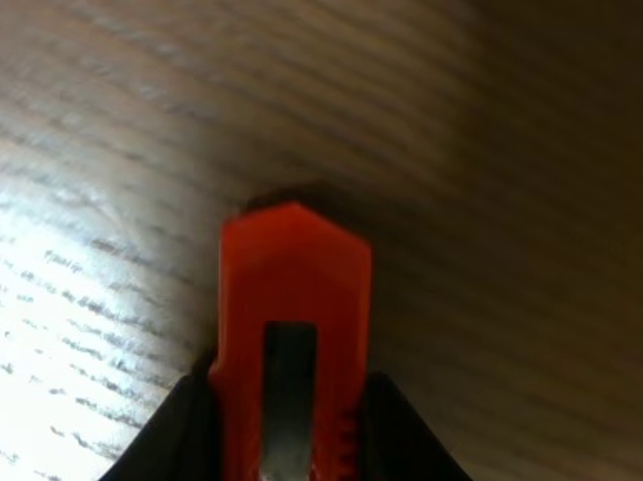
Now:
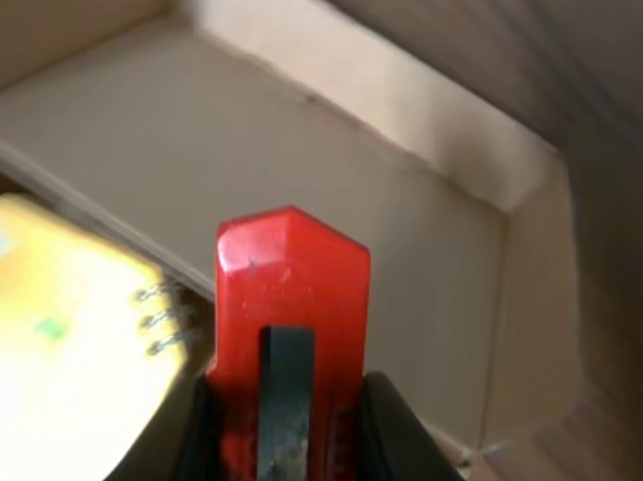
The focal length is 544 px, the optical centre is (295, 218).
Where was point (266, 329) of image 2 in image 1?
moved
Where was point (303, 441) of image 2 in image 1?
moved
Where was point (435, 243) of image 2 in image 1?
out of view
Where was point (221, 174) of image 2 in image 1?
out of view
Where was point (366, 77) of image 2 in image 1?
out of view
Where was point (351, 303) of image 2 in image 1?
moved
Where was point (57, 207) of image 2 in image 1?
out of view
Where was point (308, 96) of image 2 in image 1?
out of view
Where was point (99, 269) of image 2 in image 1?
out of view
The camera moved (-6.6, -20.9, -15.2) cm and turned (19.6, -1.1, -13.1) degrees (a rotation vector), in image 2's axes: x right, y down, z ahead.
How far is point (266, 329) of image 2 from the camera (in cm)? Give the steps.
Same point in image 1: it moved, so can't triangulate
Depth ≈ 7.8 cm
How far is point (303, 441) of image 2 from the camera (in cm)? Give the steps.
Same point in image 1: it moved, so can't triangulate
Depth ≈ 7.8 cm
